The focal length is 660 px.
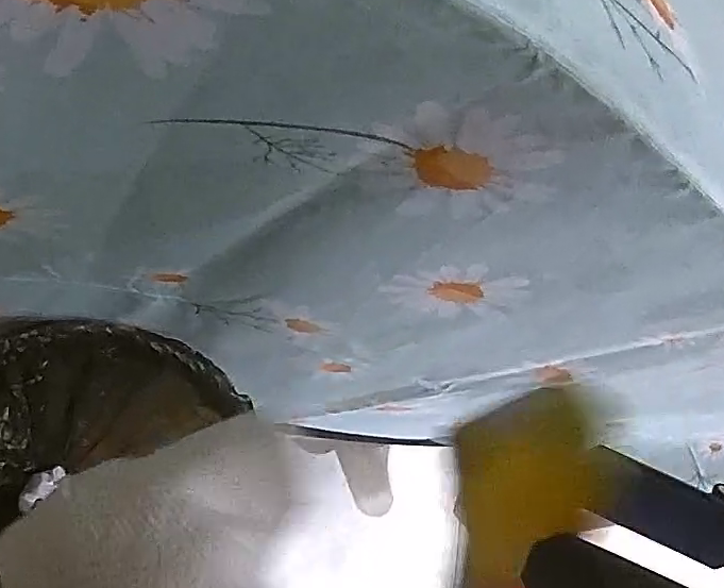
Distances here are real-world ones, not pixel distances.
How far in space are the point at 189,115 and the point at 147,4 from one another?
4.2 cm

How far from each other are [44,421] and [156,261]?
10.16 inches

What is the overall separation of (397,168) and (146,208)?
86mm

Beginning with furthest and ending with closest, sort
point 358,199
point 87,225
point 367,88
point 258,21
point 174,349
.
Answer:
point 174,349, point 87,225, point 358,199, point 367,88, point 258,21

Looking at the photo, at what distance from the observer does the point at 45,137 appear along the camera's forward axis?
0.520ft

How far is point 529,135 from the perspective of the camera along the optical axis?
0.516 feet

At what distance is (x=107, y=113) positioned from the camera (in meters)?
0.15

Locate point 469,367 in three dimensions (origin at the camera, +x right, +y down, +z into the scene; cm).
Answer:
(6.2, 3.9, 37.2)

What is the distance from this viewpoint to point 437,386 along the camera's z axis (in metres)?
0.42

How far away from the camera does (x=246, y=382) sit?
45.9cm

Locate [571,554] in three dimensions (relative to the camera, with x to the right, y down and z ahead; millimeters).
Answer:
(47, 51, 129)

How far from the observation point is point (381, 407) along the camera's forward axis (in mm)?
484

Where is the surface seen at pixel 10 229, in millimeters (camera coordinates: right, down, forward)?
(-126, -29, 217)

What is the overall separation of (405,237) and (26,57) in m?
0.14

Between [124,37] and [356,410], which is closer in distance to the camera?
[124,37]

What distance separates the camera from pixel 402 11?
0.389 ft

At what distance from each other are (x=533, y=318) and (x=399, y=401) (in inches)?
7.68

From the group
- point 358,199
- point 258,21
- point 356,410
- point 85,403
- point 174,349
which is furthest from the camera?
point 356,410

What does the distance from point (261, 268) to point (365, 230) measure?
0.06 meters

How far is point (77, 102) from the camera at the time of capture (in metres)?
0.14

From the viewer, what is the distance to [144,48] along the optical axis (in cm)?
12.7

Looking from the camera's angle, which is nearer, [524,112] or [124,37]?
[124,37]
